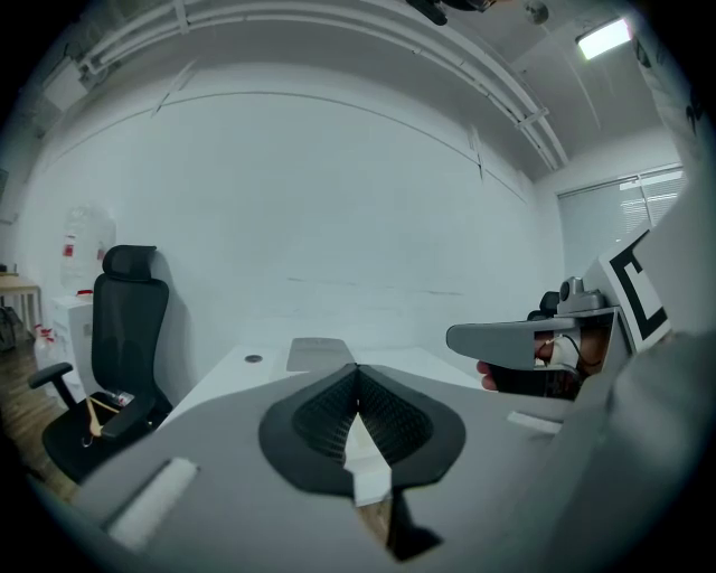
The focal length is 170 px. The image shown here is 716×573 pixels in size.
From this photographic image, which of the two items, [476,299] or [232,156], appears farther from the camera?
[476,299]

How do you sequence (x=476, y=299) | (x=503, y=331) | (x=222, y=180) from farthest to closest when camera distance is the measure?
(x=476, y=299)
(x=222, y=180)
(x=503, y=331)

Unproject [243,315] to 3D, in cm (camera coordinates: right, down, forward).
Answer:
(-49.3, 13.3, 63.8)

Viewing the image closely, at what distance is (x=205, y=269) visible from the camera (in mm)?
582

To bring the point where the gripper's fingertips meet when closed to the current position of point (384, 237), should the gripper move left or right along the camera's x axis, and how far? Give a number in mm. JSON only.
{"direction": "right", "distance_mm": 121}

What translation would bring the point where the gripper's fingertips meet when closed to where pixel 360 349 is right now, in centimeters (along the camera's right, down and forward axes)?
(0.4, 26.3, 67.0)

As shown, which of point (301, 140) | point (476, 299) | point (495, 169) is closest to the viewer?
point (301, 140)

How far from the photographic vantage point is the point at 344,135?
746 mm

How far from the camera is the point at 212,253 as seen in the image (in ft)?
1.94

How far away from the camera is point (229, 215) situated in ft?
1.99

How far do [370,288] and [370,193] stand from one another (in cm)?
48.2

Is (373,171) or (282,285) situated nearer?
(282,285)

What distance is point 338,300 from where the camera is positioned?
755 millimetres

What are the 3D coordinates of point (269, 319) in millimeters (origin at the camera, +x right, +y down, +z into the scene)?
(-384, 153, 670)

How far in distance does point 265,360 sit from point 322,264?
45.4cm

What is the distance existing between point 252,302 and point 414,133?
139.3cm

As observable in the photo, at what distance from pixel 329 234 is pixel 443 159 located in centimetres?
100.0

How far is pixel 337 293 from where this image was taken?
75.4 cm

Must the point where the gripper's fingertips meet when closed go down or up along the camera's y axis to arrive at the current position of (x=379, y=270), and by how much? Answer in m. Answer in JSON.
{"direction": "up", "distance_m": 0.121}

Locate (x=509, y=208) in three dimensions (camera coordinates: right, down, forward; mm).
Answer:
(1445, -722, 1215)

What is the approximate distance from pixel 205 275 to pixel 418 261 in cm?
103.6

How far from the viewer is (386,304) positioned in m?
0.82

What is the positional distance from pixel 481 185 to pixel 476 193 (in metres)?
0.15

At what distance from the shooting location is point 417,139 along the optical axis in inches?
35.03

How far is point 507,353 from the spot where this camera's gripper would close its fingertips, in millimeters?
101

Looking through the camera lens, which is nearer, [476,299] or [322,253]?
[322,253]

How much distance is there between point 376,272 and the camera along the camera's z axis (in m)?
0.81
